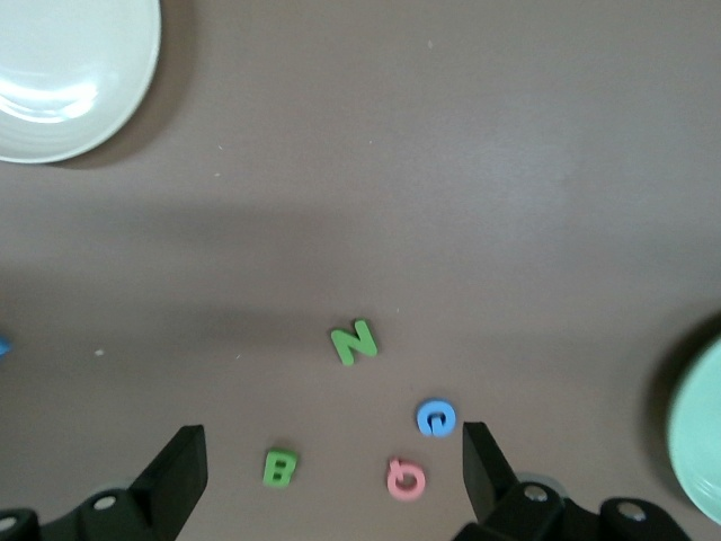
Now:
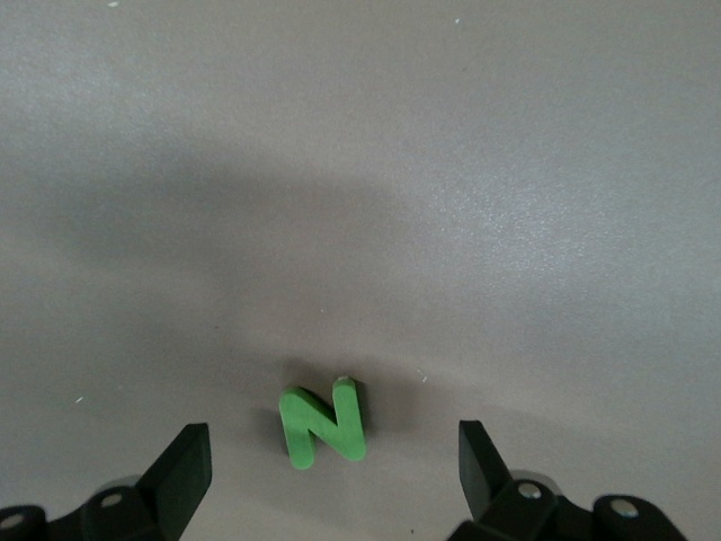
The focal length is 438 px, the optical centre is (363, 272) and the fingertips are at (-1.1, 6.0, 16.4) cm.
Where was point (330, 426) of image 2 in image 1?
[357, 342]
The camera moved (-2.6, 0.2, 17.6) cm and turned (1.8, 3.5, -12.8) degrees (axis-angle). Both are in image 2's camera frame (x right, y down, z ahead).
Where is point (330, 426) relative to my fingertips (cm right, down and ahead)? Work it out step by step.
Match in image 1: (357, 342)
Lens distortion: small
Corrected for the turn = (357, 342) rotated by (-1.8, -3.5, 12.8) degrees = (313, 350)
Shift in y = 350 - 426 = -76 px
Pixels from centre = 350 - 272 = 78 px
Depth = (focal length * move down - pixels from centre * move ahead) / shift = (438 * 0.2 - 78 * 17.6) / (-76) = (87.6 - 1372.8) / (-76) = -1285.2 / (-76) = 16.9 cm
Right of the camera = (x - centre x) * depth / focal length = (330 - 363) * 16.9 / 438 = -1.3 cm
Down from the camera = (y - centre y) * depth / focal length = (426 - 272) * 16.9 / 438 = 5.9 cm
From the fingertips = (right, down, depth) - fingertips = (-1.3, 5.9, 16.9) - (-1.1, 6.0, 16.4) = (-0.2, -0.1, 0.5) cm
Would closing now pinch that exact spot? yes
